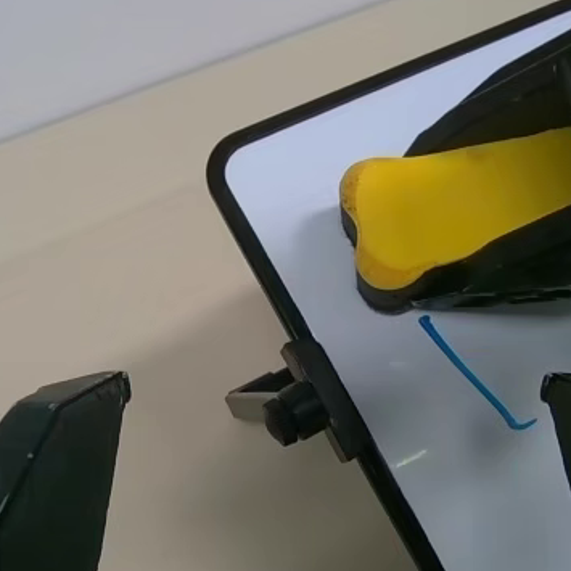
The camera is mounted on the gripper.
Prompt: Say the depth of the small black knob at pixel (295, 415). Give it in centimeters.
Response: approx. 16.1 cm

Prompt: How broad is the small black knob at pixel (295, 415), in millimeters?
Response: approx. 16 mm

